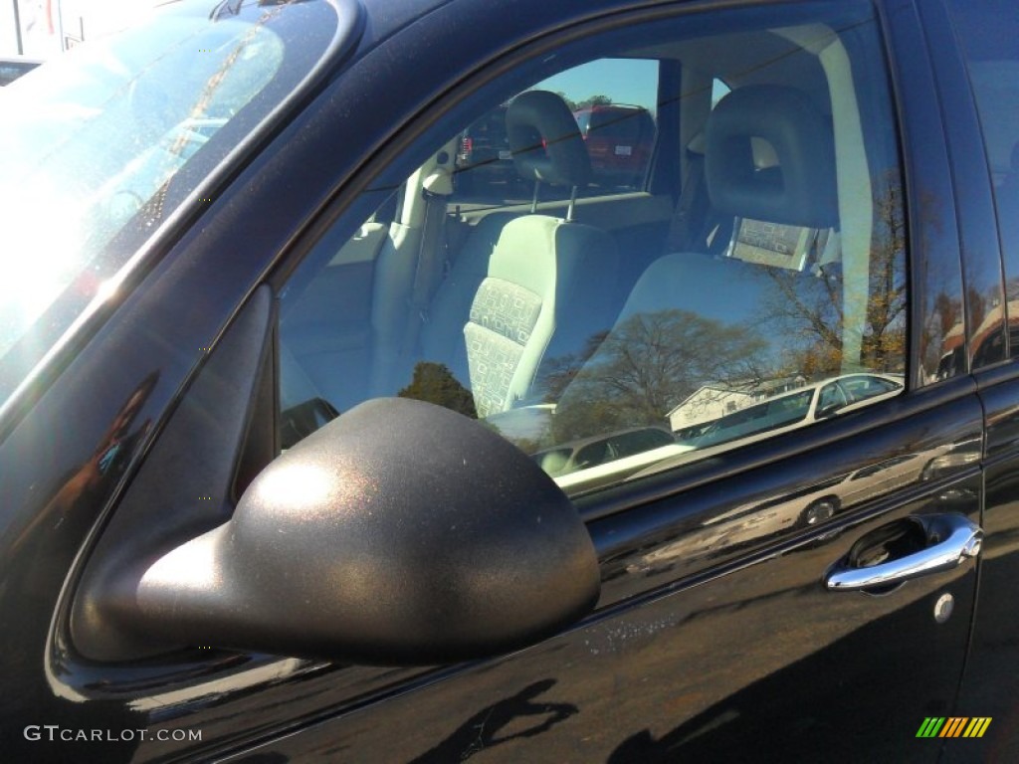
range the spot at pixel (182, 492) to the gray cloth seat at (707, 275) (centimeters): 97
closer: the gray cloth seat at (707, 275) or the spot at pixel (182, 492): spot at pixel (182, 492)
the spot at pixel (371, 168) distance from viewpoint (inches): 85
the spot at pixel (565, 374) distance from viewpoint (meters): 2.44
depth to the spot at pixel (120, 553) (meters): 1.98
